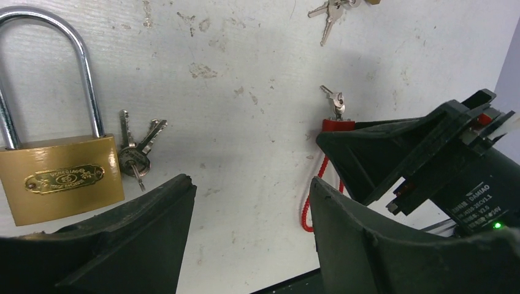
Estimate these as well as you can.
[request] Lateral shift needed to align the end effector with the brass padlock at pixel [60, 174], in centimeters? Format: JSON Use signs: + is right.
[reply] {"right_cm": -11.0}
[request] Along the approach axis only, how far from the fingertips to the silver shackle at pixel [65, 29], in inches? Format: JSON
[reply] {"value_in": 2.4}
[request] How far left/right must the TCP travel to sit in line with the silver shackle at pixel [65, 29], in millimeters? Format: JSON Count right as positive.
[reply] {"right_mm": -102}
